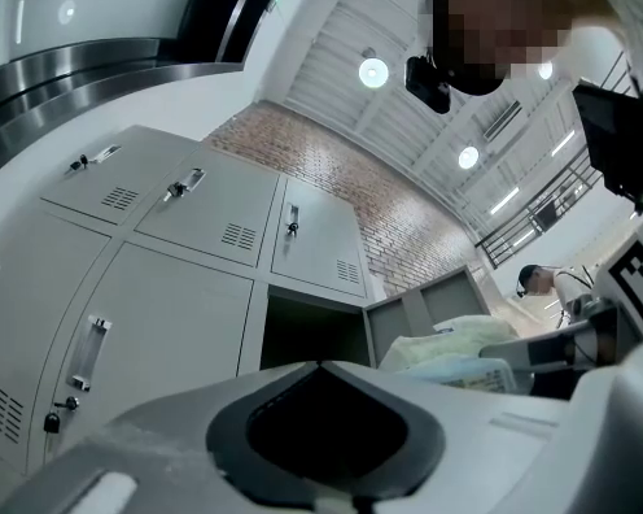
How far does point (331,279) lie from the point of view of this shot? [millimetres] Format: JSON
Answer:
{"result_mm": 475}
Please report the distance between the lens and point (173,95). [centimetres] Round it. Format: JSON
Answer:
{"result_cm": 64}
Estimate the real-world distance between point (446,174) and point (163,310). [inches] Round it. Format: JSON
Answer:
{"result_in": 225}
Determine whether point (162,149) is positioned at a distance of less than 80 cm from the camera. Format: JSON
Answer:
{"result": true}
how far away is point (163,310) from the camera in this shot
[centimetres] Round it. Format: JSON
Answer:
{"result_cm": 25}
